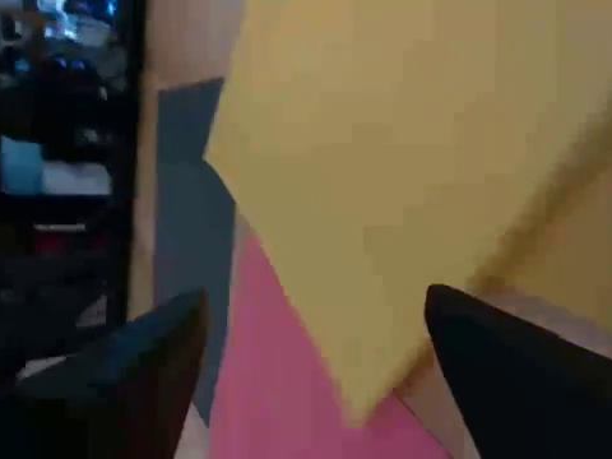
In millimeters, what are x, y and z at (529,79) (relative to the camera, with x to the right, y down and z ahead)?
(69, -47, 132)

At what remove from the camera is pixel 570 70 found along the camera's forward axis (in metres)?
0.123

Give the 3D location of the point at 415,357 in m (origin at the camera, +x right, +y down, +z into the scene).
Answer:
(0.045, 0.053, 0.174)

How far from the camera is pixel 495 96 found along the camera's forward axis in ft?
0.463

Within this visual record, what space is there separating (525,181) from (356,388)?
4.87 inches

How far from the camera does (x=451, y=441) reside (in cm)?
16.2

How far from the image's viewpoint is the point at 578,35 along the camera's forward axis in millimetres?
121

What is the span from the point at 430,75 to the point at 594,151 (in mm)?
66

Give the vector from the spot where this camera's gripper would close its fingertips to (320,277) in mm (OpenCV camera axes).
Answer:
(3, 7, 112)

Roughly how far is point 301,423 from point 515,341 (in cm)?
20.7

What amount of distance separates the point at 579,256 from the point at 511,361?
67 mm

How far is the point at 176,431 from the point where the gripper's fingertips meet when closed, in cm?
4.8

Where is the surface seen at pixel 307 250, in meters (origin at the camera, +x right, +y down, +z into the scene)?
(0.001, 0.012, 0.230)

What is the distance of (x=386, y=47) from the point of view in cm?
18.1

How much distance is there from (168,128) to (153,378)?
16.96 inches

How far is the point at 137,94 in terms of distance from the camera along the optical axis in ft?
1.778

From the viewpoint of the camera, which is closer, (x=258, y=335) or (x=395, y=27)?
(x=395, y=27)

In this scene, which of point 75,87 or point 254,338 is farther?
point 75,87

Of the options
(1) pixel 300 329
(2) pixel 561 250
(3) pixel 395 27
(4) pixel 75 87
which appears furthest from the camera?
(4) pixel 75 87

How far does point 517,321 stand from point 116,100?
569 mm

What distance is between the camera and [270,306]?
0.909 feet

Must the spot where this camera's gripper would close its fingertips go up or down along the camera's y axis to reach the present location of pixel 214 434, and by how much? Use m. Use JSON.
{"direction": "down", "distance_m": 0.169}

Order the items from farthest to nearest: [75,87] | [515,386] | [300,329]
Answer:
1. [75,87]
2. [300,329]
3. [515,386]

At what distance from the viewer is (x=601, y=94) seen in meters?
0.117

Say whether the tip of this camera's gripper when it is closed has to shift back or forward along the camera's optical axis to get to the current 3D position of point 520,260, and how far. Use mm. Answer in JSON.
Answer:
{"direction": "forward", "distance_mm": 28}

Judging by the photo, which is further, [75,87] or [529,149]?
[75,87]

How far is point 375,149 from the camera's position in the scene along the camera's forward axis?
0.187 m
